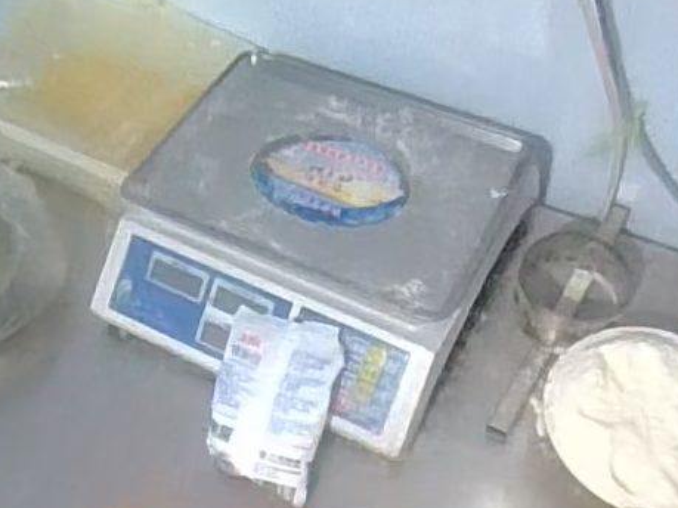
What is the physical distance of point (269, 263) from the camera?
0.749 meters

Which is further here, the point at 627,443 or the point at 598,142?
the point at 598,142

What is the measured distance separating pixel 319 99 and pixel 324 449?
0.341 metres

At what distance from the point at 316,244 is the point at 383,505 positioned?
0.750ft

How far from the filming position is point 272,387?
707 mm

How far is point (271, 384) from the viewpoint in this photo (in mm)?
706

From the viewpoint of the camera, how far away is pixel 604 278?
2.616ft

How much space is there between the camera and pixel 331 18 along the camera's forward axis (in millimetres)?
981

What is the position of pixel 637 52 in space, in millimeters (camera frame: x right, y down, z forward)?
(267, -181, 757)

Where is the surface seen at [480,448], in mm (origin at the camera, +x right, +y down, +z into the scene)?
(123, 168, 739)

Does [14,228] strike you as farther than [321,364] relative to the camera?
Yes

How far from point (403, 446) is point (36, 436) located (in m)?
0.364

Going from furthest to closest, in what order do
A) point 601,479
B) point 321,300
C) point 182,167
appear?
point 182,167 → point 321,300 → point 601,479

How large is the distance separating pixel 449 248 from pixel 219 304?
212 millimetres

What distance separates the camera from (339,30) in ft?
3.213

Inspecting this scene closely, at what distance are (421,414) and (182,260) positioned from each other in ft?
0.830

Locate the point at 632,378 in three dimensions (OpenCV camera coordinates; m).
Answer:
(0.238, 0.101, 0.687)

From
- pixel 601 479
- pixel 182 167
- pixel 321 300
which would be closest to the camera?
pixel 601 479

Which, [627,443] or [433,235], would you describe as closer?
[627,443]

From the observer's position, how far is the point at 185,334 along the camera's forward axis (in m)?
0.778

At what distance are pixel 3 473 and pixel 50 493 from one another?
0.048 m

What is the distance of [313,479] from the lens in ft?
2.394

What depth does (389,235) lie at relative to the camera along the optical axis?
2.413 feet
